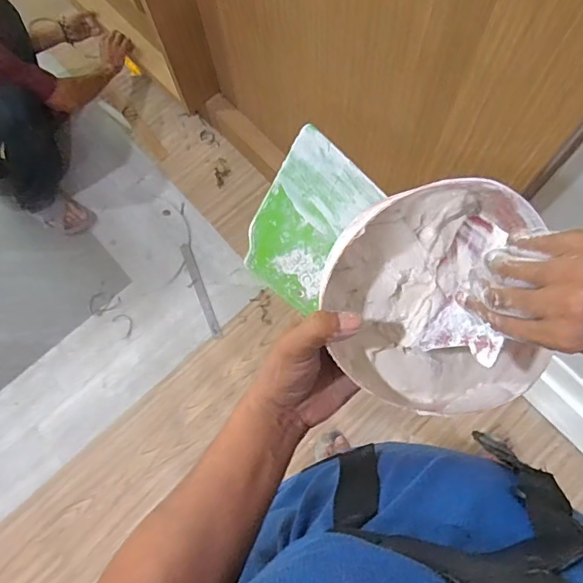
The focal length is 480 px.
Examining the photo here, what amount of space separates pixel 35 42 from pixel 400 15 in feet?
4.294

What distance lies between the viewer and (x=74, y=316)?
144.6 cm

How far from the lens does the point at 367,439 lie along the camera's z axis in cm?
132.9

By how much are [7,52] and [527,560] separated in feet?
4.704

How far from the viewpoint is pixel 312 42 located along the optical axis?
94.2 centimetres

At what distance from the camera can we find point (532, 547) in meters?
0.287

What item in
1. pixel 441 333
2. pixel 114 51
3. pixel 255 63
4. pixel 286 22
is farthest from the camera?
pixel 114 51

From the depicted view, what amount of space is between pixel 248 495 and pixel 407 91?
704mm

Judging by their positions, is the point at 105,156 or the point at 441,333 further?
the point at 105,156

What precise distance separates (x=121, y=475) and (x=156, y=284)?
0.549 meters

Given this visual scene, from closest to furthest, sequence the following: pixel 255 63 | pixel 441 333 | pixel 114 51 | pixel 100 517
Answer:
pixel 441 333 → pixel 255 63 → pixel 100 517 → pixel 114 51

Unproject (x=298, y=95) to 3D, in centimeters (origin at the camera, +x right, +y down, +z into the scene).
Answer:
(1.5, -46.2, 114.2)

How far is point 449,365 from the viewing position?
442mm

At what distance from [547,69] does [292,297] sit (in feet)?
1.252

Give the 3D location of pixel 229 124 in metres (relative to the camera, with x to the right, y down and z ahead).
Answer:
(-0.186, -0.500, 1.447)

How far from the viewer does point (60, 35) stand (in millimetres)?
1544

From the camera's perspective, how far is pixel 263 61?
1157 millimetres

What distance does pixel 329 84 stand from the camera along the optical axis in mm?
1008

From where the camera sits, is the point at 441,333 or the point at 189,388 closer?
the point at 441,333

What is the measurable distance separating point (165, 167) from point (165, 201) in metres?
0.166

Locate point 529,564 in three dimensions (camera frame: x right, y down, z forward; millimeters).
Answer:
(130, 150, 265)

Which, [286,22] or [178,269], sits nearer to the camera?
[286,22]

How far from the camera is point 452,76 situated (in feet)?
2.340
